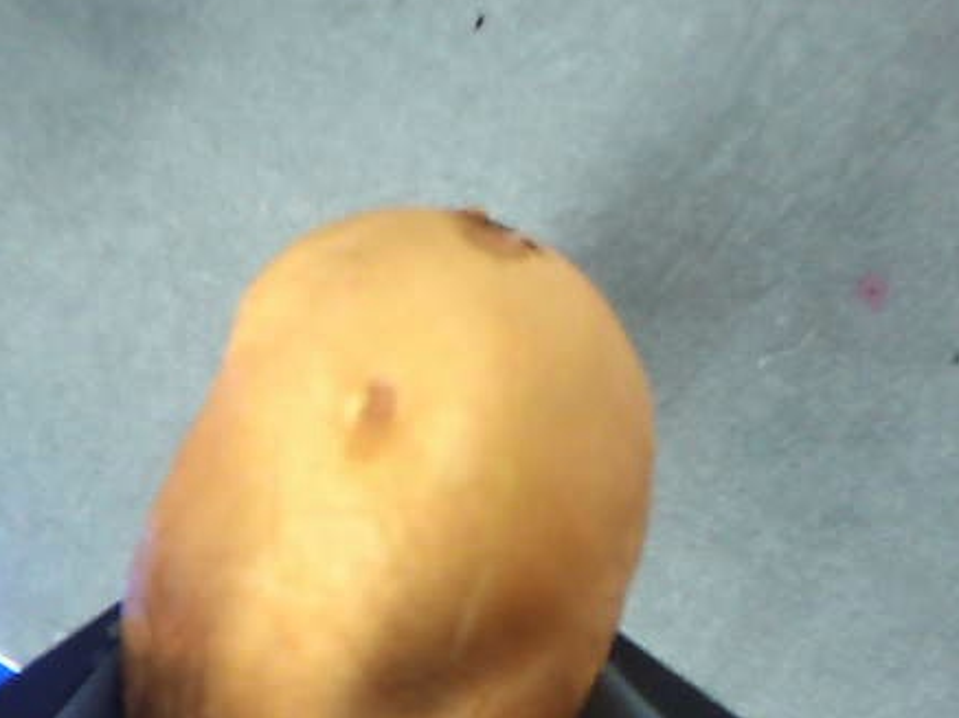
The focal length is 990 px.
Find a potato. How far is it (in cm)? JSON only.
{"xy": [385, 561], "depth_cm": 8.3}
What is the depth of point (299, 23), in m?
0.323
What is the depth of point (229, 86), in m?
0.321
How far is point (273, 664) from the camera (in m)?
0.086
